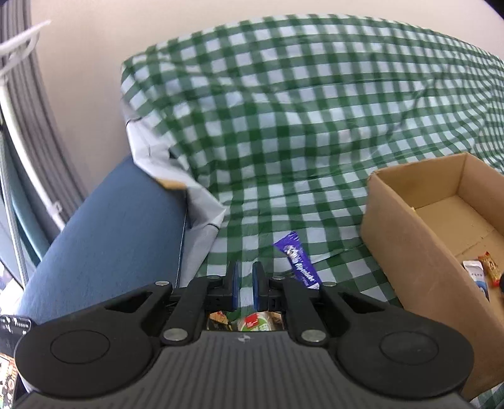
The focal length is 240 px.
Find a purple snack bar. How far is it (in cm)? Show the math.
Location: (298, 261)
Endpoints: (291, 269), (308, 258)
Size in pixels = √((308 − 291)² + (269 − 258)²) = 20 px
Actual size ≈ 2.6 cm
Depth = focal length × actual size / size in pixels = 240 × 2.6 / 20 = 31.2 cm
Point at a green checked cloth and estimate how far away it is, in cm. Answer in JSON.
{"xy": [315, 126], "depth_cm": 48.7}
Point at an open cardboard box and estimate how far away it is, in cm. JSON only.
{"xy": [406, 239], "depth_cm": 23.8}
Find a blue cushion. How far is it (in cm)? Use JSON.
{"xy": [110, 236], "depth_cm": 26.0}
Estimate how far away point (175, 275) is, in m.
0.34
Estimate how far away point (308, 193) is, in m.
0.51
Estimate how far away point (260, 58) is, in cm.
45.8
